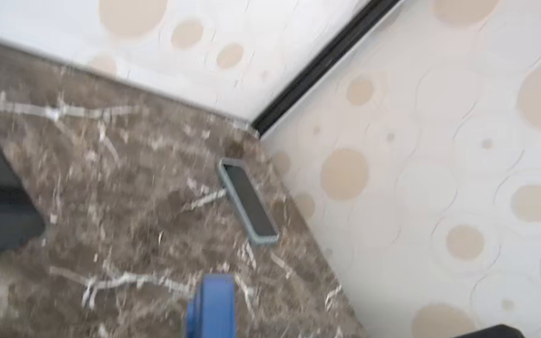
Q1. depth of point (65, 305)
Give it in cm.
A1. Approximately 34.1 centimetres

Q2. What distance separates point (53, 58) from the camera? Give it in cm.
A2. Approximately 57.4 centimetres

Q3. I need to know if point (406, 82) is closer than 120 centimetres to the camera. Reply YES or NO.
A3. YES

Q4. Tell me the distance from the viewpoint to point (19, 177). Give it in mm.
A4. Approximately 383 millimetres

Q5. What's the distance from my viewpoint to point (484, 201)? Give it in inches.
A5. Approximately 29.6 inches

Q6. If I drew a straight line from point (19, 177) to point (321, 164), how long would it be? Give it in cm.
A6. Approximately 64.5 centimetres

